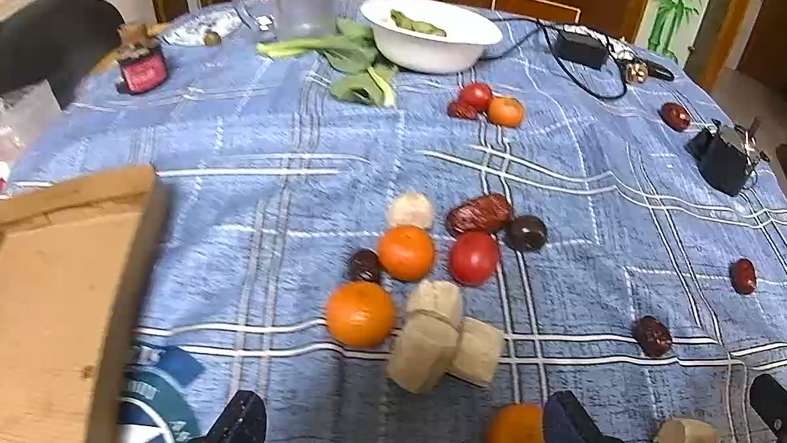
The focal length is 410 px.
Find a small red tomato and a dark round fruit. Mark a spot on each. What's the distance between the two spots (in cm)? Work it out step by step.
Small red tomato: pixel (475, 253), depth ≈ 23.1 cm
Dark round fruit: pixel (527, 234), depth ≈ 25.3 cm
Offset in the image plane ≈ 4.0 cm
Depth offset = 25.3 − 23.1 = 2.2 cm
Total distance = √(offset in the image plane² + depth offset²) = √(4.0² + 2.2²) = 4.6 cm
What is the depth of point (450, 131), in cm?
33.2
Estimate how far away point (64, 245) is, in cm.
24.4
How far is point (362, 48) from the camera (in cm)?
39.8
